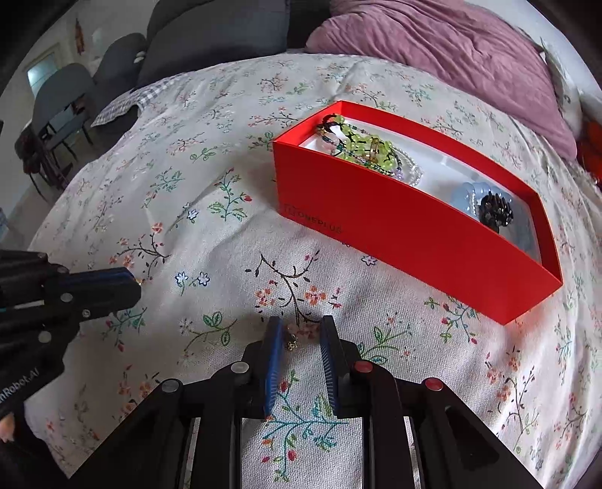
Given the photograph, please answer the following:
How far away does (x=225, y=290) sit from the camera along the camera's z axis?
0.127 meters

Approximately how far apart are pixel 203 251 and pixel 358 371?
0.377ft

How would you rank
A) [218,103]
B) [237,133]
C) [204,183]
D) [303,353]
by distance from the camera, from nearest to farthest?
[303,353]
[204,183]
[237,133]
[218,103]

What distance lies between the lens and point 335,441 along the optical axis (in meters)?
0.085

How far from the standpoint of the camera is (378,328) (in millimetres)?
113

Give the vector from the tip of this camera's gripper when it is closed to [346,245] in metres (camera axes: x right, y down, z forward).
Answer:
(0.026, -0.048, 0.010)

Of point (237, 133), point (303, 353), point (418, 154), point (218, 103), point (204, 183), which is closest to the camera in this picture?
point (303, 353)

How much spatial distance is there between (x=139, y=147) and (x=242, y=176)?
264 mm

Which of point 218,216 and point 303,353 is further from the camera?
point 218,216

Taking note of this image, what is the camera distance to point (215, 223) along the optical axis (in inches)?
5.76

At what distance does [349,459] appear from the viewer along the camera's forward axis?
8.0 cm

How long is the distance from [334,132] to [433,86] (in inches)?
12.14

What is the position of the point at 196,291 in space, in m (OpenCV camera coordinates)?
(-0.063, 0.016, 0.127)

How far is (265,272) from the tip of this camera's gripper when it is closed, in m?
0.039

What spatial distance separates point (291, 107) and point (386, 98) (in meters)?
0.130

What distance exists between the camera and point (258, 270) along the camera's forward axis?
132 mm

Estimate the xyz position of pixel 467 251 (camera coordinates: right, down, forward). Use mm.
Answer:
(80, -7, 91)

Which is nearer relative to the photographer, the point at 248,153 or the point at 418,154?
the point at 418,154

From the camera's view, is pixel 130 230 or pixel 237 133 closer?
pixel 130 230

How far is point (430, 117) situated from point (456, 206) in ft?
0.703

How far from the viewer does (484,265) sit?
0.090 m

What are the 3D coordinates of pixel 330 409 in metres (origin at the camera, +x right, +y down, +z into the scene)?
(0.013, 0.069, 0.094)

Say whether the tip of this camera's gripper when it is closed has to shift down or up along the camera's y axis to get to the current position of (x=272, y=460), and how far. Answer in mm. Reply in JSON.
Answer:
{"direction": "down", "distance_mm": 55}

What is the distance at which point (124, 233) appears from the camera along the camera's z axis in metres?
0.146

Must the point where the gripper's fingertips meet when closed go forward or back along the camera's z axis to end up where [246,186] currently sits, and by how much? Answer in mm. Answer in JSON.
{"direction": "forward", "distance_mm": 35}

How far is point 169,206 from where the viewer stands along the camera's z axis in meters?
0.158

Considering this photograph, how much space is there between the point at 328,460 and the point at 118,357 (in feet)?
0.430
